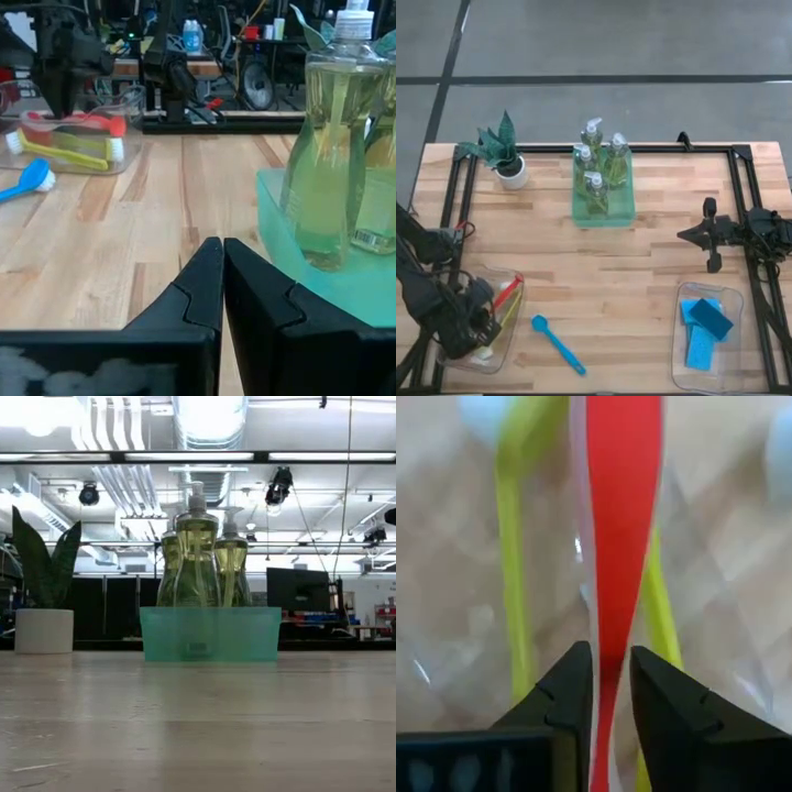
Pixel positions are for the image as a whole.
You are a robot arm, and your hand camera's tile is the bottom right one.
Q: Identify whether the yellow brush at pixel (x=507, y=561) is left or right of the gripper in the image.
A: Left
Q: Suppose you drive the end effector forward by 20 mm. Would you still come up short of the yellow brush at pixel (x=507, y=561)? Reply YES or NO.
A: YES
